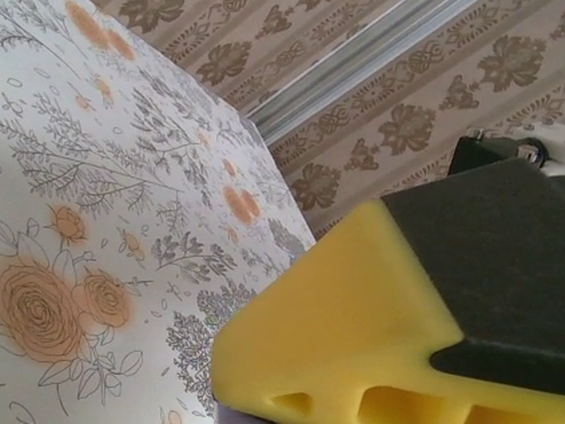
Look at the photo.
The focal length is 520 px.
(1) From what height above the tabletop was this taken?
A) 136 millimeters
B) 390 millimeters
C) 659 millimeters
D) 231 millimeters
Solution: A
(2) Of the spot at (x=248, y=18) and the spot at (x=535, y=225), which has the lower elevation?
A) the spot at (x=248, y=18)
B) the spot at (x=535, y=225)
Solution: A
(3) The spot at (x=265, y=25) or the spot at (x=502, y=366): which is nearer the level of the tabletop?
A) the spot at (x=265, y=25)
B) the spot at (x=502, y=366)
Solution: A
